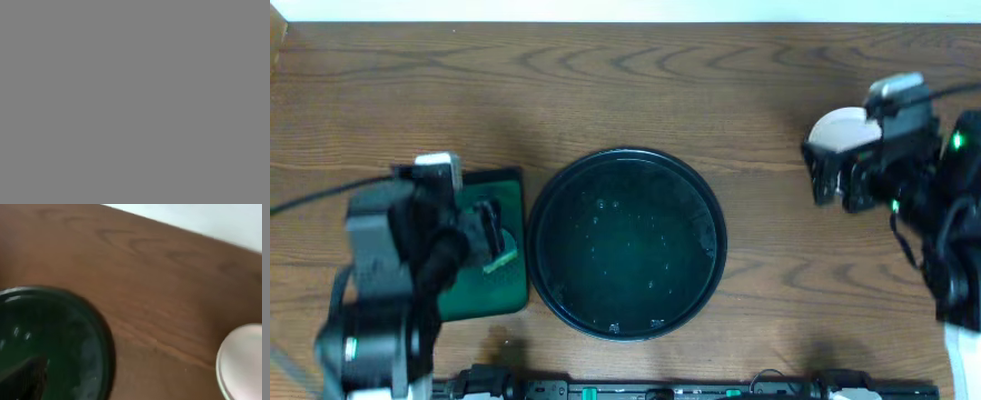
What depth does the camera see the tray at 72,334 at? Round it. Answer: 46 cm
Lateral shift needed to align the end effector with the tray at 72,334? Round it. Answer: 17 cm left
